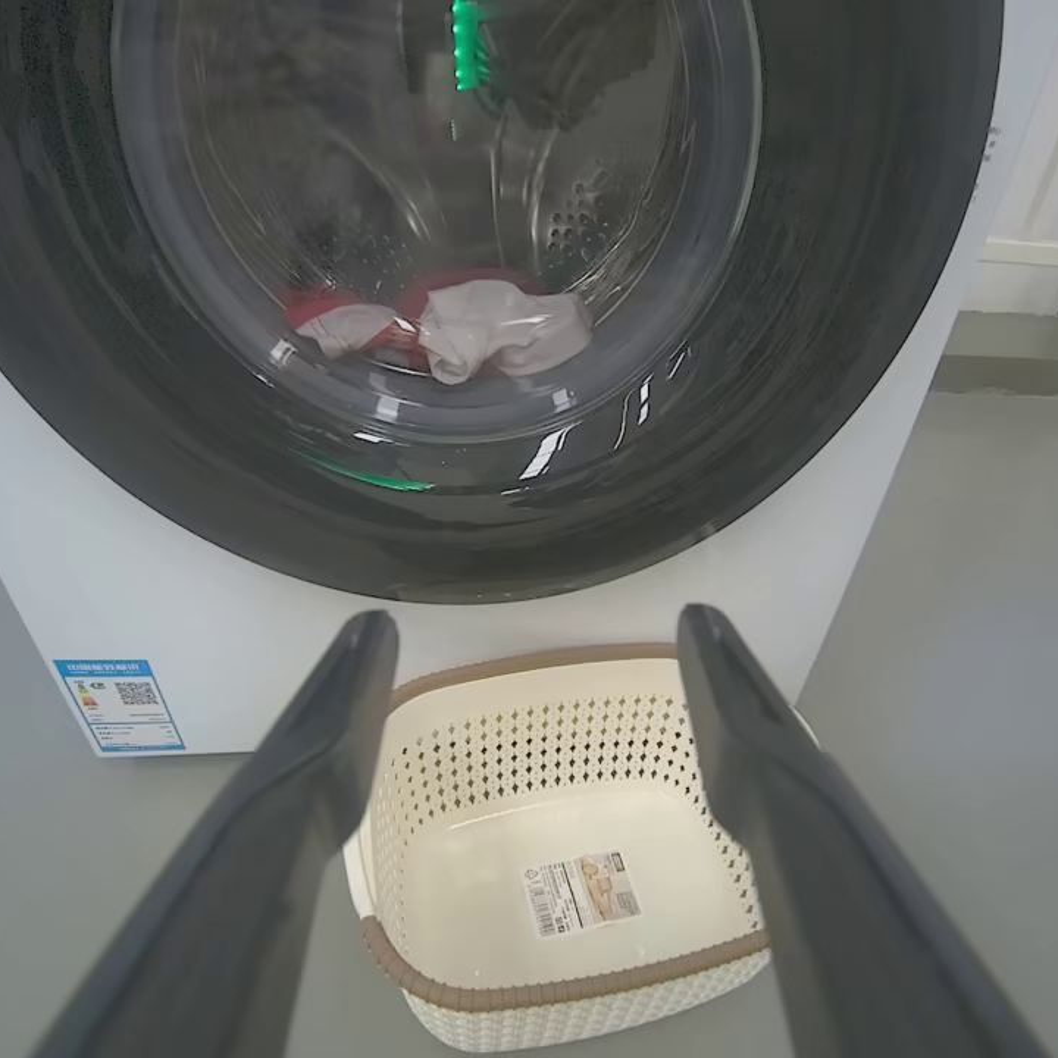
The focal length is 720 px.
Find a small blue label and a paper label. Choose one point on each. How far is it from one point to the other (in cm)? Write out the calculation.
Small blue label: at (115, 692), depth ≈ 55.1 cm
Paper label: at (578, 891), depth ≈ 55.6 cm
Gap across the image ≈ 38.9 cm
Depth gap = 55.6 − 55.1 = 0.5 cm
Distance = √(gap across the image² + depth gap²) = √(38.9² + 0.5²) = 38.9 cm
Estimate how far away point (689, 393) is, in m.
0.41
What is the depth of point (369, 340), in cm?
46.6
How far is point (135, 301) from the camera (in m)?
0.36
